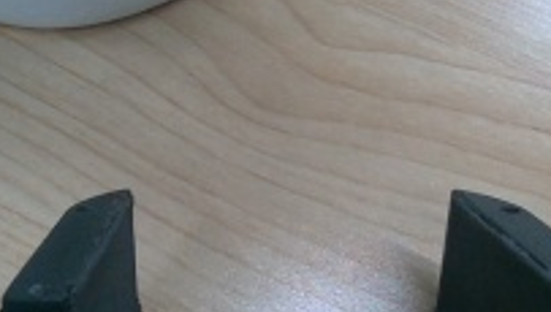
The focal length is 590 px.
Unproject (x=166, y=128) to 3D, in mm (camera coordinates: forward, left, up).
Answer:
(128, 24, 6)

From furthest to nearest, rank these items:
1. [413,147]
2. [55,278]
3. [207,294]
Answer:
1. [413,147]
2. [207,294]
3. [55,278]

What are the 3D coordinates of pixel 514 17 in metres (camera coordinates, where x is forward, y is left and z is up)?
(0.153, -0.059, 0.034)

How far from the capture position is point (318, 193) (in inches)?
4.77

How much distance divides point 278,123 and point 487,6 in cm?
6.5

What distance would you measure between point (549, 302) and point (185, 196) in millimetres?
72

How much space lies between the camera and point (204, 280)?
109 millimetres

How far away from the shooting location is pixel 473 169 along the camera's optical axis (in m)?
0.126

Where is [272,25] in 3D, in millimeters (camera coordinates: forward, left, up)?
(147, 1, 32)

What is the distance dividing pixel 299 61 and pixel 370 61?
17mm

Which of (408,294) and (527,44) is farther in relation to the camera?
(527,44)

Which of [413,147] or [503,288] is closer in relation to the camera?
[503,288]

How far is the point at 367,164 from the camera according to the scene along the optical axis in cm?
12.6

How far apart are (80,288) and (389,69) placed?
97 mm

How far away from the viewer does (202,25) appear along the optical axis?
14.6 cm

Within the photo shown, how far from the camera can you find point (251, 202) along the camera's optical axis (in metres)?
0.119

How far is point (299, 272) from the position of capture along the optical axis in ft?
0.364

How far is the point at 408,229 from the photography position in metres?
0.118

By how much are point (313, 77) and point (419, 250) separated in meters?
0.047

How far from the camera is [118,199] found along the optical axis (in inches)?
3.49

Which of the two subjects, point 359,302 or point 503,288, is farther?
point 359,302

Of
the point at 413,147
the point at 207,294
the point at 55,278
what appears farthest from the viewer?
the point at 413,147
